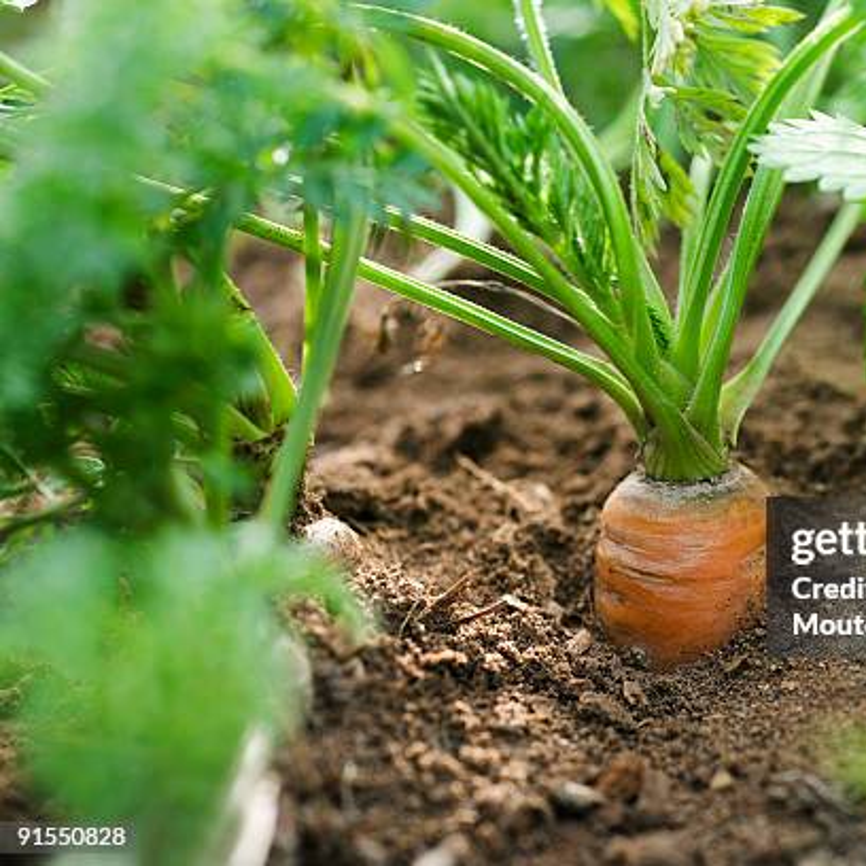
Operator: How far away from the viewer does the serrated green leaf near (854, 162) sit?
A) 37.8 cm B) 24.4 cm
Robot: A
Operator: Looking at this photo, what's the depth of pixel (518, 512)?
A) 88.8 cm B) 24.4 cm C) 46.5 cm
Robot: C
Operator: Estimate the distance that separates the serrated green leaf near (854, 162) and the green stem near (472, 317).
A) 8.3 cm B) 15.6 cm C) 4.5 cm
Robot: A
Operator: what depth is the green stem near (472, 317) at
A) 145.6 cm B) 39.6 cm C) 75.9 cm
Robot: B
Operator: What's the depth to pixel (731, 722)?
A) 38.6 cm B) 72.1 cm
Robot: A
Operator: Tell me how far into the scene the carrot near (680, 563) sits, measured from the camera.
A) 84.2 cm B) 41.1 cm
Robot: B
